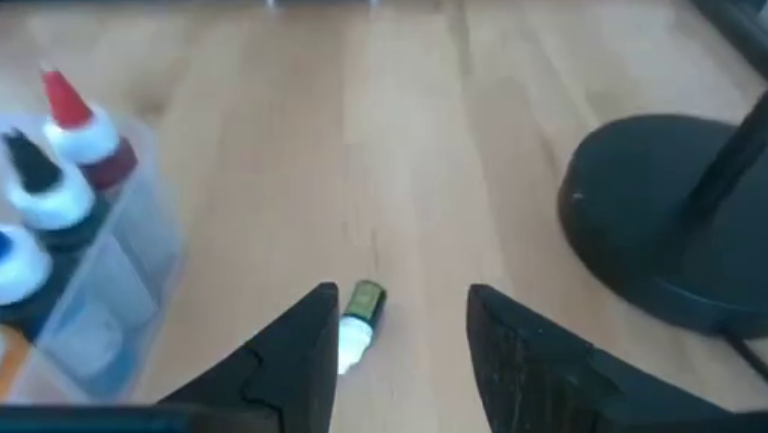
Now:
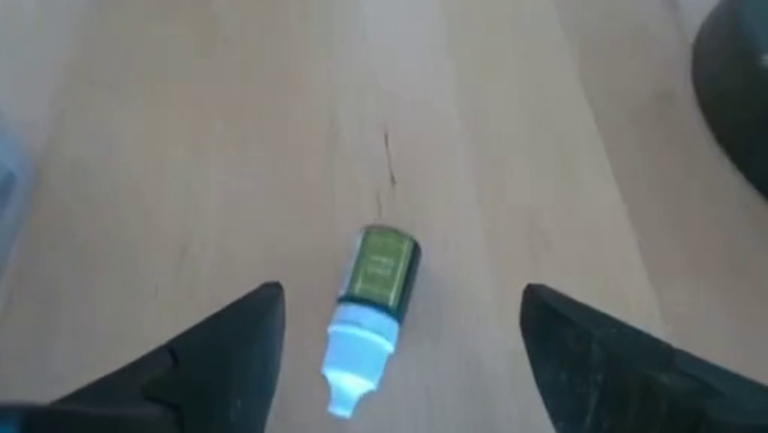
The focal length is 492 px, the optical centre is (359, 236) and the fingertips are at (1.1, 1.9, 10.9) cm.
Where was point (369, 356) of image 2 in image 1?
[356, 341]
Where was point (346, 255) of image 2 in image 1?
[349, 297]
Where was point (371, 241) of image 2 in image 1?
[360, 286]
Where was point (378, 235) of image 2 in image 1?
[364, 283]
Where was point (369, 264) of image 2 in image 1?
[358, 297]
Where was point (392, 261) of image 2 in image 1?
[370, 296]
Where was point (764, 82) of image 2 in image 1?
[578, 209]
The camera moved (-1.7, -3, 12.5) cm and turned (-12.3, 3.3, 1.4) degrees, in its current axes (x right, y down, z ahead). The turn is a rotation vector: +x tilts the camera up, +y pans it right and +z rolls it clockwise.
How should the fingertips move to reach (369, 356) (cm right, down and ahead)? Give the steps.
Match in image 1: (356, 341)
Lens distortion: small
Without the rotation = (356, 341) rotated by (12.3, -3.3, -1.4) degrees = (329, 234)
Disparity in y = 234 − 356 = -122 px
Pixels from centre = 234 − 236 = -2 px
Depth = (focal length × move down − pixels from centre × move ahead) ÷ disparity = (492 × (-3) − (-2) × 12.5) ÷ (-122) = (-1476 − (-25)) ÷ (-122) = -1451 ÷ (-122) = 11.9 cm
Right of the camera = (x − centre x) × depth ÷ focal length = (369 − 359) × 11.9 ÷ 492 = 0.2 cm
Down from the camera = (y − centre y) × depth ÷ focal length = (356 − 236) × 11.9 ÷ 492 = 2.9 cm
From the fingertips = (right, down, depth) − fingertips = (0.2, 2.9, 11.9) − (1.1, 1.9, 10.9) = (-0.9, 1.0, 1.0) cm
Would the fingertips close on that exact spot? maybe
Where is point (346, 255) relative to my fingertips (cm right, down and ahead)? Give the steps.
Match in image 1: (349, 297)
Lens distortion: small
Without the rotation = (349, 297) rotated by (12.3, -3.3, -1.4) degrees = (321, 192)
Disparity in y = 192 − 255 = -63 px
Pixels from centre = 192 − 236 = -44 px
Depth = (focal length × move down − pixels from centre × move ahead) ÷ disparity = (492 × (-3) − (-44) × 12.5) ÷ (-63) = (-1476 − (-550)) ÷ (-63) = -926 ÷ (-63) = 14.7 cm
Right of the camera = (x − centre x) × depth ÷ focal length = (346 − 359) × 14.7 ÷ 492 = -0.4 cm
Down from the camera = (y − centre y) × depth ÷ focal length = (255 − 236) × 14.7 ÷ 492 = 0.6 cm
From the fingertips = (right, down, depth) − fingertips = (-0.4, 0.6, 14.7) − (1.1, 1.9, 10.9) = (-1.5, -1.3, 3.8) cm
Would the fingertips close on that exact spot? no
